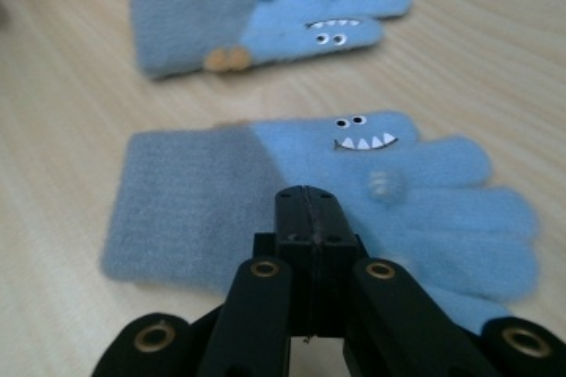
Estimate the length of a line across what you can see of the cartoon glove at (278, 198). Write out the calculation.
Real size ≈ 14.8 cm
Edges: (122, 176), (533, 236)
Apparent size = √((533 − 122)² + (236 − 176)²) = 415 px
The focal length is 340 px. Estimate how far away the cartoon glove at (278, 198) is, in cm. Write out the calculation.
Depth = focal length × real size ÷ apparent size = 340 × 14.8 ÷ 415 = 12.1 cm
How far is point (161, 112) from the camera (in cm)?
14.6
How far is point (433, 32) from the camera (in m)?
0.156
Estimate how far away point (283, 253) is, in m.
0.074
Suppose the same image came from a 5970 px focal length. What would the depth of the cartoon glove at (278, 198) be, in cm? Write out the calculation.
Depth = focal length × real size ÷ apparent size = 5970 × 14.8 ÷ 415 = 212.9 cm
